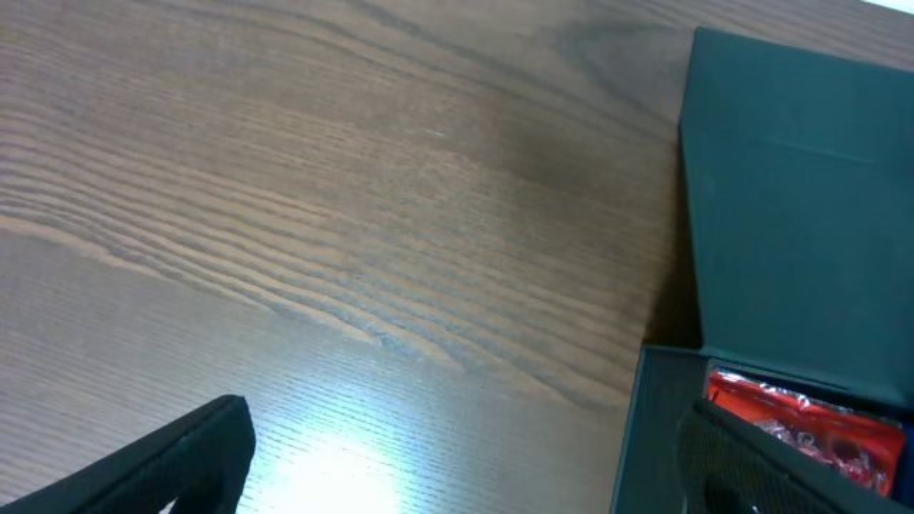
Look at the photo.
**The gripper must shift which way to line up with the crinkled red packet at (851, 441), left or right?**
right

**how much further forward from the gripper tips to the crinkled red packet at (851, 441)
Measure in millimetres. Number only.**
129

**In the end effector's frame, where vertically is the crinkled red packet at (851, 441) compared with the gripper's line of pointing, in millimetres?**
149 down

